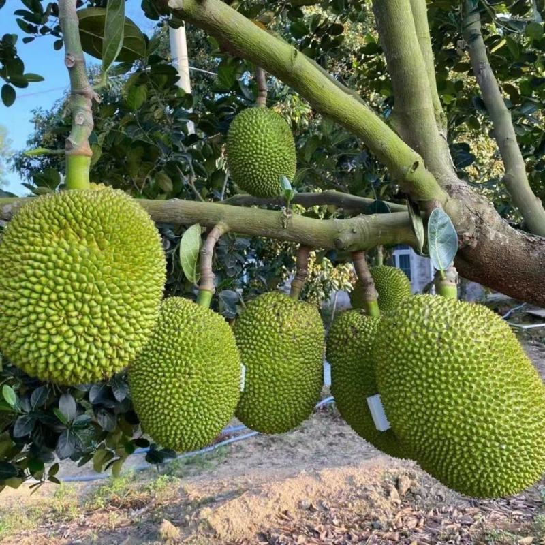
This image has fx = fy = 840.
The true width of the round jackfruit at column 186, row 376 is 0.25m.
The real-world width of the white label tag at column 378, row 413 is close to 0.03m.
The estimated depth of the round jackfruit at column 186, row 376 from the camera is 1.91m.
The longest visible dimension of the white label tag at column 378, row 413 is 0.09m.
